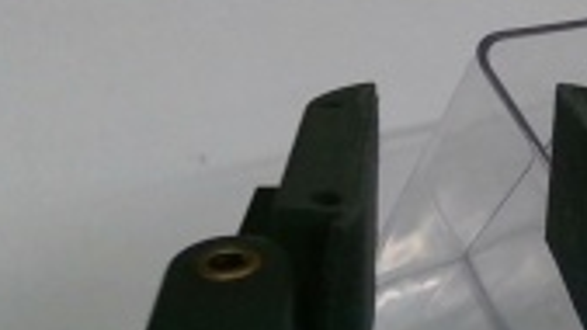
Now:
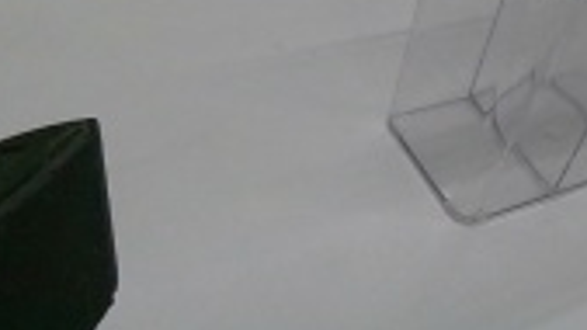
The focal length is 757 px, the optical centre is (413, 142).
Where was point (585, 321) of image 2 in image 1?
out of view
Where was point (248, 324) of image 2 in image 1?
out of view
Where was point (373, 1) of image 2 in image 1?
[343, 82]
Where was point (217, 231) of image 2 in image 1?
out of view
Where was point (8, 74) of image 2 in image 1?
out of view
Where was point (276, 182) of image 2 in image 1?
out of view
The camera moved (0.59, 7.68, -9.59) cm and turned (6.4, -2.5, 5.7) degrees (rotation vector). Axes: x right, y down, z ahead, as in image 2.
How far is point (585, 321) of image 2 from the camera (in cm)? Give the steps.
Match in image 1: out of view, so can't triangulate
Estimated depth ~ 25.1 cm
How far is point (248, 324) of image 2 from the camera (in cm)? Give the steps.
Match in image 1: out of view, so can't triangulate
Estimated depth ~ 22.5 cm
